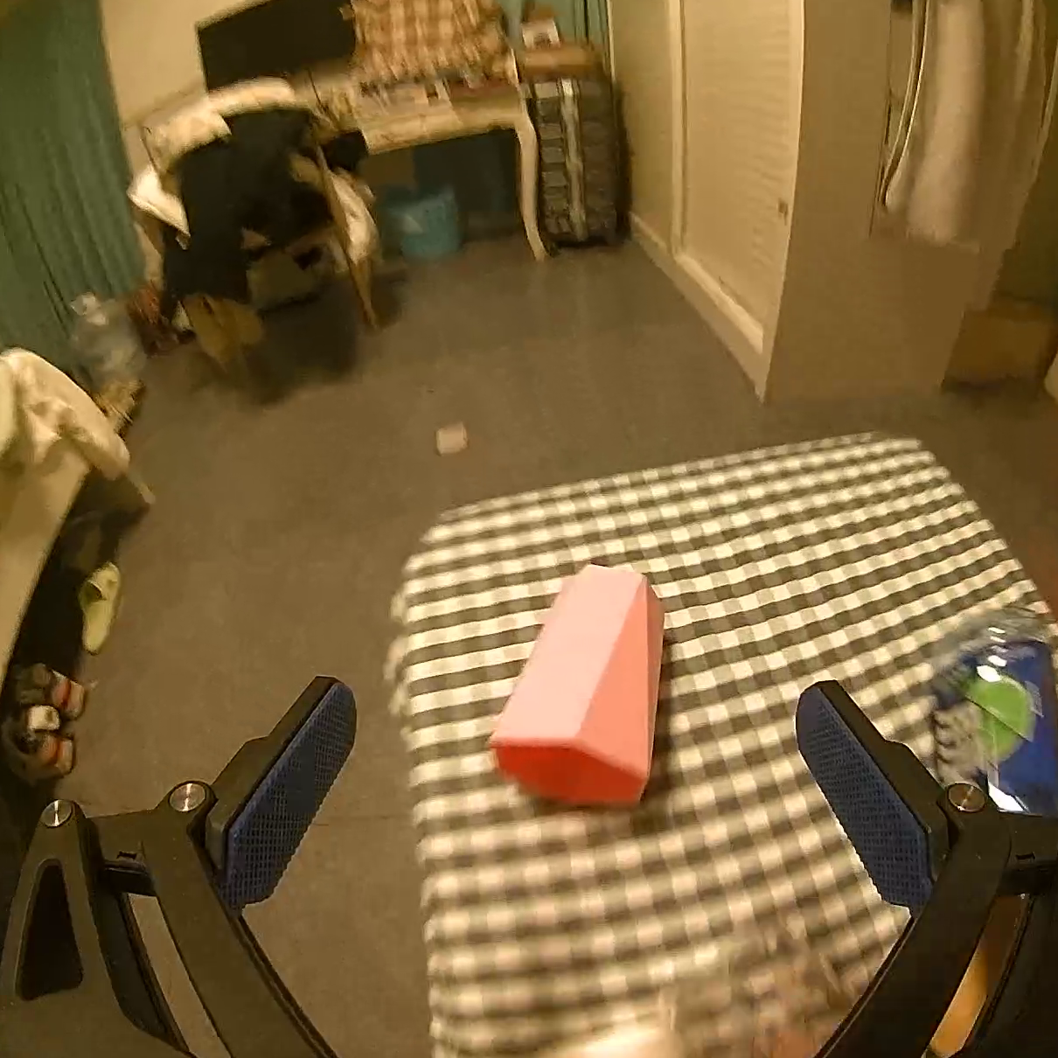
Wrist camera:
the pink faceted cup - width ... 0.06 m
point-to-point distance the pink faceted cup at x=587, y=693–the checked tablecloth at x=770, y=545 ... 0.17 m
